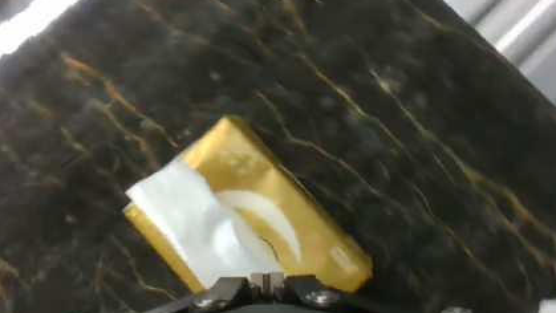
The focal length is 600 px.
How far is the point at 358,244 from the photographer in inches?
16.62

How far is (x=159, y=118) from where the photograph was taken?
447mm

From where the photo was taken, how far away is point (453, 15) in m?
0.415

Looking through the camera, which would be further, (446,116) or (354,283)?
(446,116)

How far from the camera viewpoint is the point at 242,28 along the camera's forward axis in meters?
0.438

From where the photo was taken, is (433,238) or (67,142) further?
(67,142)

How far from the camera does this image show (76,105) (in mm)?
457

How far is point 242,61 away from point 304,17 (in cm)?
5.6

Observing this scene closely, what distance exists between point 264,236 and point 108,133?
0.158 meters

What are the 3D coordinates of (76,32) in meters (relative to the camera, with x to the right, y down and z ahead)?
(-0.155, -0.096, 0.458)

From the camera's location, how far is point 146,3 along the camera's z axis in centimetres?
44.9

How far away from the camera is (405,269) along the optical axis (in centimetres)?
41.7

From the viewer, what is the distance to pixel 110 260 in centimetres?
45.2

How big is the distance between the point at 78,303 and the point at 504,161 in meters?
0.324

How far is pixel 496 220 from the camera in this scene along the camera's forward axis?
0.408 metres

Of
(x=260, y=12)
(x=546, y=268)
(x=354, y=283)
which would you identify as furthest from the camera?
(x=260, y=12)

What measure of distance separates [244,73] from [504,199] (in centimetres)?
20.1

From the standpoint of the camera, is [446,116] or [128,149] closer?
[446,116]

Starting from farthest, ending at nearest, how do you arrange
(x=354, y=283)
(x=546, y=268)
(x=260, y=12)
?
1. (x=260, y=12)
2. (x=546, y=268)
3. (x=354, y=283)

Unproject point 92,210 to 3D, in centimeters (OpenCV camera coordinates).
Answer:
(-14.0, 4.0, 45.5)

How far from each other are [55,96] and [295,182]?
20.6cm

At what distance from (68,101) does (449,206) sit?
0.956 feet

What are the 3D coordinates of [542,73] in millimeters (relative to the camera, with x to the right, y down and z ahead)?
(180, -57, 407)
